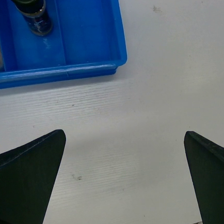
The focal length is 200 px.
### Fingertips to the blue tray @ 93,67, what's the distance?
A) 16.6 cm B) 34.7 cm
A

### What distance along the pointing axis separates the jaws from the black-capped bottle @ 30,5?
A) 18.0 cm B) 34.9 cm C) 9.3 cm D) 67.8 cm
A

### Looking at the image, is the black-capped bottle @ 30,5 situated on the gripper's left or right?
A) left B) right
A

